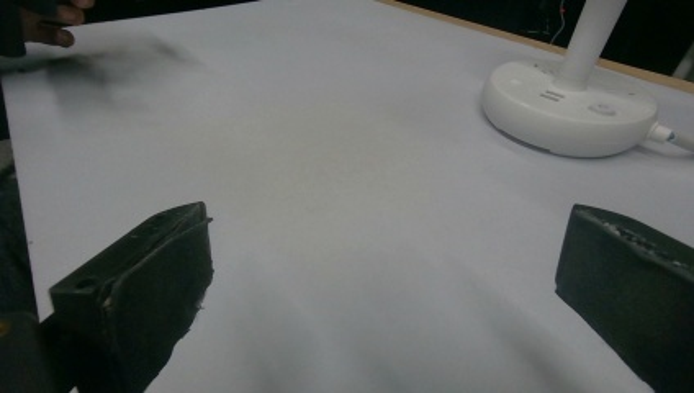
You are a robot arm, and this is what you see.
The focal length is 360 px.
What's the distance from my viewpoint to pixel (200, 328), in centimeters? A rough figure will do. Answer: about 15 centimeters
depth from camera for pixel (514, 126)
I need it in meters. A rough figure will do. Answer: about 0.25 meters
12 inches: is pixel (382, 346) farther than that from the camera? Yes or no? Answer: no
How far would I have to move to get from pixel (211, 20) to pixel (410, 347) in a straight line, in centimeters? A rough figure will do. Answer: about 50 centimeters
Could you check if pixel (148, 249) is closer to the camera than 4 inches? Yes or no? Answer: yes
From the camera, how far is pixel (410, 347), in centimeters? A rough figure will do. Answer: about 14 centimeters
